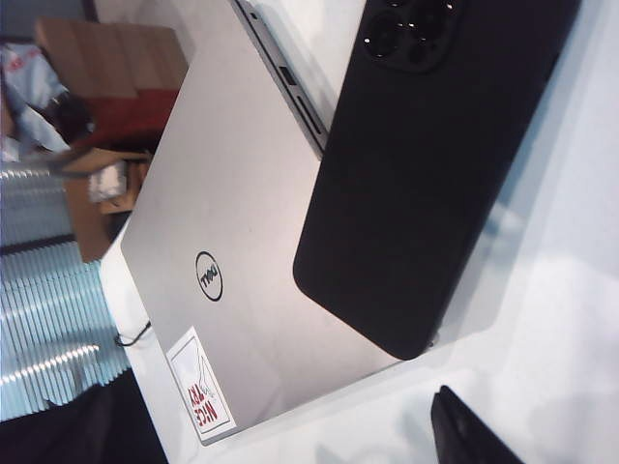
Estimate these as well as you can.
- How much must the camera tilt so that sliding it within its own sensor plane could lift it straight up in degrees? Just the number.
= 39
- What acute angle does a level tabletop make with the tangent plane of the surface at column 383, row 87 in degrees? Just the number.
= 11
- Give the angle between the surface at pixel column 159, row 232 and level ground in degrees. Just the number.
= 2
